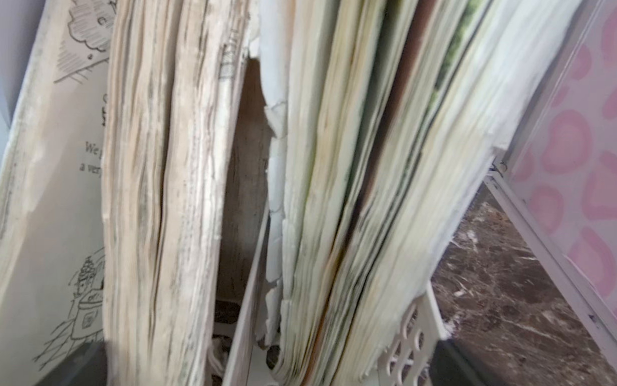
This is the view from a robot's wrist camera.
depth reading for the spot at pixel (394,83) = 0.095 meters
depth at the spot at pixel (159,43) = 0.077 meters
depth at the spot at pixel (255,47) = 0.091 meters
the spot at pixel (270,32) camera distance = 0.093 meters
